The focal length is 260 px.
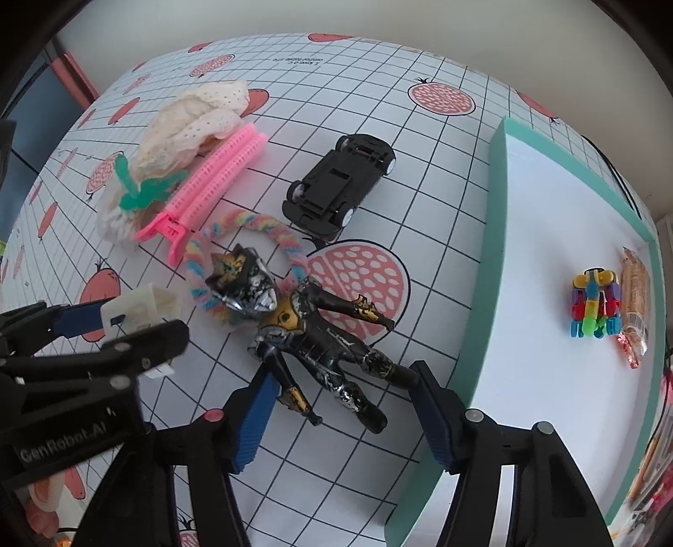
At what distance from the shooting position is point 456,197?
0.485ft

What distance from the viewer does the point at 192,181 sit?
0.125m

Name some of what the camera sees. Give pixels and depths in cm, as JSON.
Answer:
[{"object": "teal-rimmed tray", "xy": [484, 269], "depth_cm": 12.6}]

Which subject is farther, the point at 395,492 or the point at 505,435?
the point at 395,492

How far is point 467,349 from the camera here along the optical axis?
115 millimetres

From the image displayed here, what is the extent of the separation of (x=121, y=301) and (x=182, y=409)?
0.072 metres

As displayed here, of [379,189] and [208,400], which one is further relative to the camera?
[379,189]

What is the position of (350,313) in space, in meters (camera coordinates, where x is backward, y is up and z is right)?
(-0.113, -0.007, 0.004)

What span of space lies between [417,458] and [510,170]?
20.6 centimetres

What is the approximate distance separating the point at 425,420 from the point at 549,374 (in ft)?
0.324

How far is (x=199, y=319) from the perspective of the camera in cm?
13.4

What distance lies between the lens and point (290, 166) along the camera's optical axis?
0.157 meters

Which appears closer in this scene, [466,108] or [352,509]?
[352,509]

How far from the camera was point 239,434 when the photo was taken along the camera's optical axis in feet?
0.220

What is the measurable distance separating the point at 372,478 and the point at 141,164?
0.236m

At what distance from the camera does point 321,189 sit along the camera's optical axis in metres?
0.120

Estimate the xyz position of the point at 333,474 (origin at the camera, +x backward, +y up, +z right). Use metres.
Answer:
(-0.112, -0.092, -0.004)

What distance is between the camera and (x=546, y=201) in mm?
142
